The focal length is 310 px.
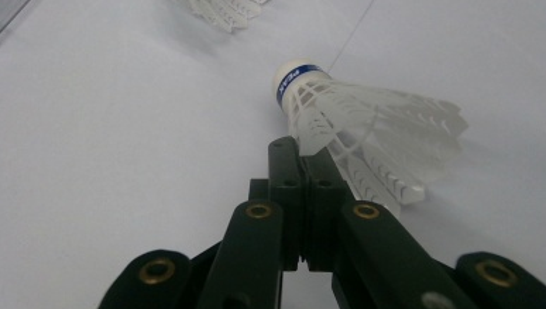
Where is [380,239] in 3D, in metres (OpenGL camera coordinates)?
(0.022, -0.017, -0.063)

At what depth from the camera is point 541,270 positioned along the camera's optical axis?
0.369 ft

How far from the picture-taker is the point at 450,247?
12.1 centimetres

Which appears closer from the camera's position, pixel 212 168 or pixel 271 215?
pixel 271 215

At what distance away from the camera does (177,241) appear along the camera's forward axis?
0.478 ft

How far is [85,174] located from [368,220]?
0.532ft

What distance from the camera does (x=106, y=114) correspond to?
182 mm

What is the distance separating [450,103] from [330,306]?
10.3cm

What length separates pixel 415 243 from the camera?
6.2 cm

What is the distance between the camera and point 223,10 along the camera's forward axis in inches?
7.47

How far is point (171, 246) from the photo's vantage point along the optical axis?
14.6cm

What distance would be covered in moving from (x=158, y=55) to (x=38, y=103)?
87mm

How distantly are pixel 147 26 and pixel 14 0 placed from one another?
13.4 cm

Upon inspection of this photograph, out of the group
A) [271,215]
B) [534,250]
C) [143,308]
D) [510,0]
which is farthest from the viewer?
[510,0]

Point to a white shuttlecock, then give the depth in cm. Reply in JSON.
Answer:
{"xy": [367, 134], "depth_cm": 11.1}

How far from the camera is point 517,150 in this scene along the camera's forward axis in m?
0.128

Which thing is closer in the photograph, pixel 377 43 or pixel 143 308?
pixel 143 308

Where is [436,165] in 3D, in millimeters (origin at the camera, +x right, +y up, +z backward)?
(61, -4, -114)
